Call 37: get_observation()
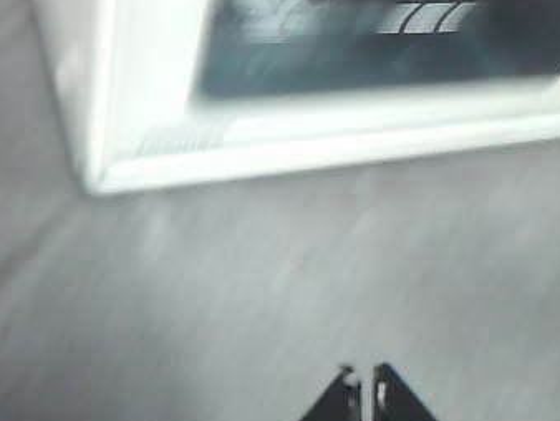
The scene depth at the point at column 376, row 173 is 0.449 metres.
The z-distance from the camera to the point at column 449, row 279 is 0.416 metres.
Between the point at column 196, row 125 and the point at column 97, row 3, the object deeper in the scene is the point at column 196, row 125.
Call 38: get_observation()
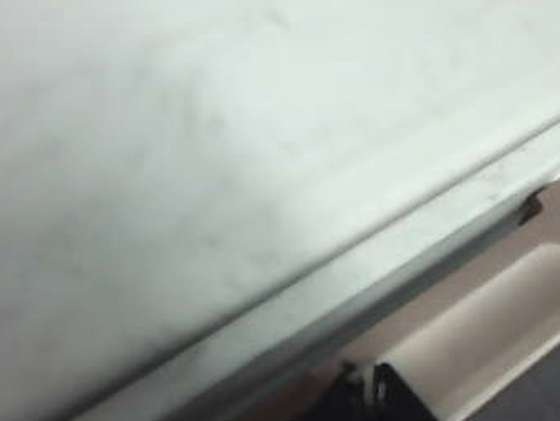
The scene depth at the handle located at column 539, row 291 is 0.133 metres.
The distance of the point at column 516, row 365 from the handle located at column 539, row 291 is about 0.016 metres.
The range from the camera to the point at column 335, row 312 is 0.122 metres.
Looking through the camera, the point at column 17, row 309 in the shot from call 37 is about 0.349 metres away.
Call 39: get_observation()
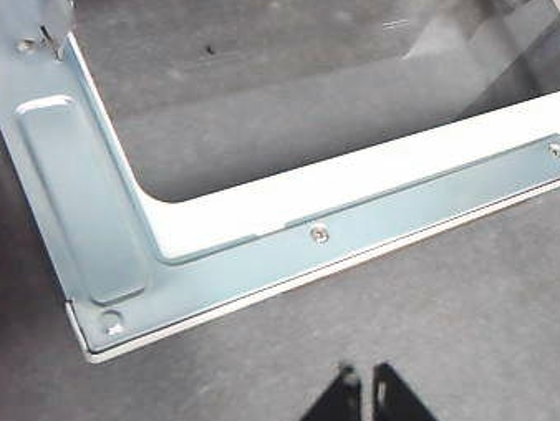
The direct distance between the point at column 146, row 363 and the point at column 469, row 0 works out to 0.252 metres.
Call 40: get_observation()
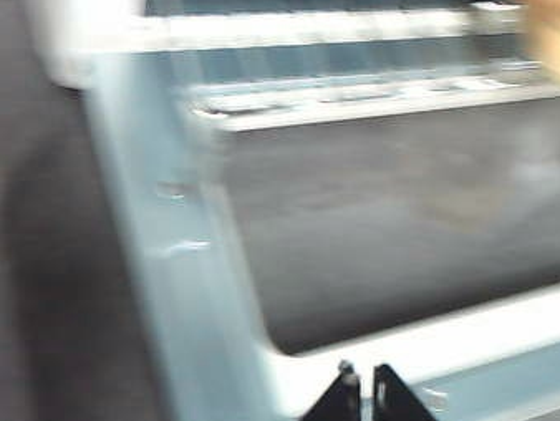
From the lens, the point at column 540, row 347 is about 0.272 metres away.
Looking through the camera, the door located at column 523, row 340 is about 0.272 metres away.
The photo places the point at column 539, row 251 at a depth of 0.344 metres.
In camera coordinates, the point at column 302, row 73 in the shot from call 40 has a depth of 0.299 metres.
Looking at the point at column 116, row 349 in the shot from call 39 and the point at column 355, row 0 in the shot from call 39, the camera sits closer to the point at column 116, row 349 in the shot from call 39.
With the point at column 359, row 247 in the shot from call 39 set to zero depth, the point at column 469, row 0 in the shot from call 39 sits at 0.128 metres.
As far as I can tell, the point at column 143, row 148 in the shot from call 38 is 0.132 metres from the camera.
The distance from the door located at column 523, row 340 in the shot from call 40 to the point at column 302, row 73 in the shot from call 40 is 0.134 metres.
